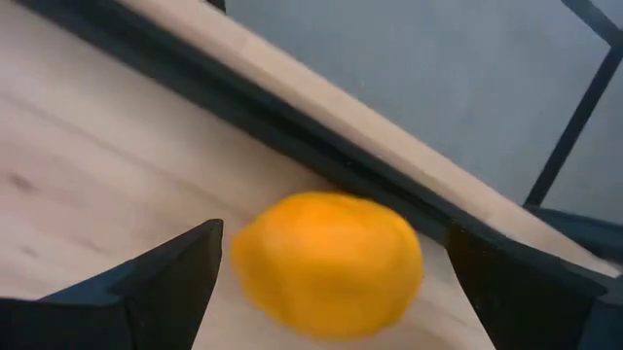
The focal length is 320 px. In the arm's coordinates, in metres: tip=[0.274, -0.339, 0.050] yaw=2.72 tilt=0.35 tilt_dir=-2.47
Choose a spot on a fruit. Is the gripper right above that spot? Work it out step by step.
Fruit: at (330, 262)
Where the gripper would land: (334, 226)
Gap right in the image ≈ -0.002 m
Gap up in the image ≈ -0.012 m
Image right, in the arm's axes = (cos(yaw), sin(yaw)) = (cos(2.72), sin(2.72)) = (-0.912, 0.409)
Image up, in the arm's axes = (-sin(yaw), cos(yaw)) = (-0.409, -0.912)
Move = gap right × image right + gap up × image up = -0.002 × (-0.912, 0.409) + (-0.012) × (-0.409, -0.912) = (0.007, 0.010) m
New position = tip + move = (0.274, -0.339) + (0.007, 0.010) = (0.281, -0.329) m
Length of the move = √(0.007² + 0.010²) = 0.012 m
Lined up (within 0.02 m)? 0.012 < 0.02, so yes
